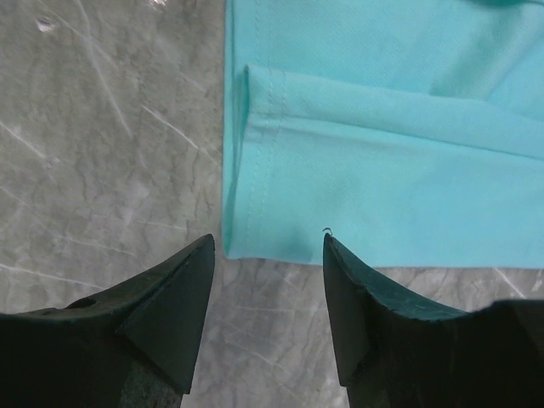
true distance the spot at pixel <184, 166> to the spot at pixel <93, 153> - 4 centimetres
distance between the spot at pixel <44, 253> and the spot at pixel <234, 105> - 12 centimetres
sensor-to-spot at pixel <44, 253> distance - 16 centimetres
direct distance the spot at pixel <201, 210>–the spot at pixel <187, 145> - 3 centimetres
